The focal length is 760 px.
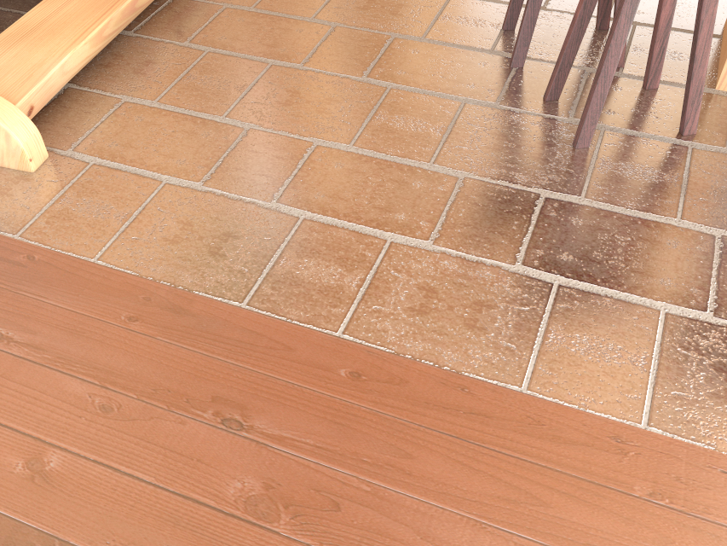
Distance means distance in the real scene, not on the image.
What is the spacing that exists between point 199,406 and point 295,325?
0.36 m

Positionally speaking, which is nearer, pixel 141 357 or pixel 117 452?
pixel 117 452

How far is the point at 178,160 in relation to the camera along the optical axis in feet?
8.72

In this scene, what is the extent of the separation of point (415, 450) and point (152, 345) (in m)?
0.78

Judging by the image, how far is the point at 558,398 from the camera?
1940mm

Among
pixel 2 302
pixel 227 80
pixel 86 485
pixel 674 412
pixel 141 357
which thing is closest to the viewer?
pixel 86 485

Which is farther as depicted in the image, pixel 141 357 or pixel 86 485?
pixel 141 357

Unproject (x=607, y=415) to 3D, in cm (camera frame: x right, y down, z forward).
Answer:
(61, 36, 190)

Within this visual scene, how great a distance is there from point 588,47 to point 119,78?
6.32 ft

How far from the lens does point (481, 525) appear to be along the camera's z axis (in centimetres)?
170

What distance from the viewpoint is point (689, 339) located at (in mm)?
2073

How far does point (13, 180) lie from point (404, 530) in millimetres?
1819

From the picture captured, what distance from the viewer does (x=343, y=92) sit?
2948 millimetres

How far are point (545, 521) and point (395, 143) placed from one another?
1.46m

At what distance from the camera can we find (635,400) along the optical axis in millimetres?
1935

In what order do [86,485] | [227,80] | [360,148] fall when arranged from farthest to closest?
[227,80]
[360,148]
[86,485]

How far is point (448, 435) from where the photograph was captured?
1.87 m

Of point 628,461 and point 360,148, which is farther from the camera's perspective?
point 360,148

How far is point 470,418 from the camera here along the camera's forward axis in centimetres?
190

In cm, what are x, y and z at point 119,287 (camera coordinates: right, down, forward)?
(-72, 4, 223)

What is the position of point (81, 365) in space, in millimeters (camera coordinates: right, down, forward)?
(-764, 250, 2028)

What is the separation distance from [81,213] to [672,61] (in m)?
2.34

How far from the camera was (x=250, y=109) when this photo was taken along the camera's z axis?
2876mm
